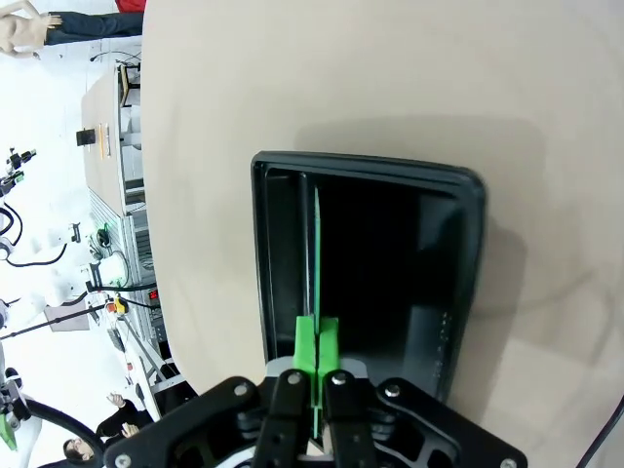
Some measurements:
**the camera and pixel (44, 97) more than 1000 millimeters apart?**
yes

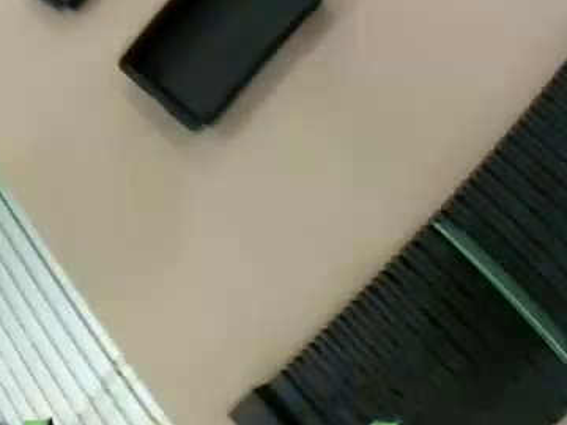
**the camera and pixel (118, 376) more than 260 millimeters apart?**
yes

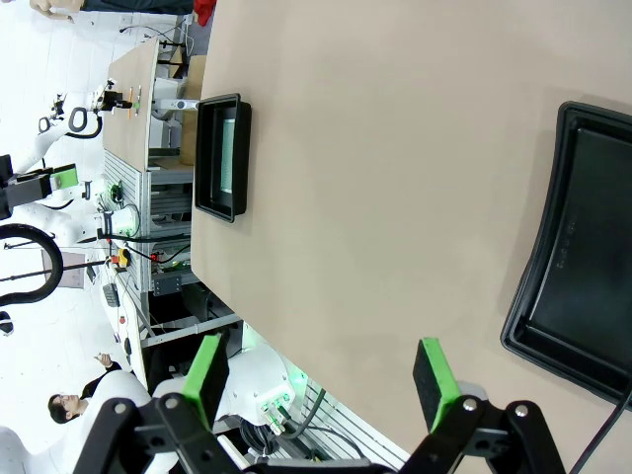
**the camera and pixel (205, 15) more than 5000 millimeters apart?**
no

